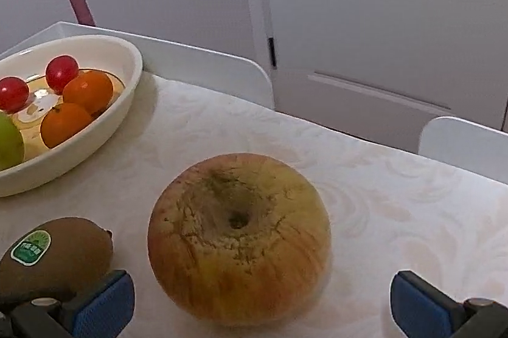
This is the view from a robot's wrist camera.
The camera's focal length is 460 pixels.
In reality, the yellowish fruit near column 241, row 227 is 69 mm wide.
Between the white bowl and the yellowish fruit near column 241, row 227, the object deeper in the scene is the white bowl.
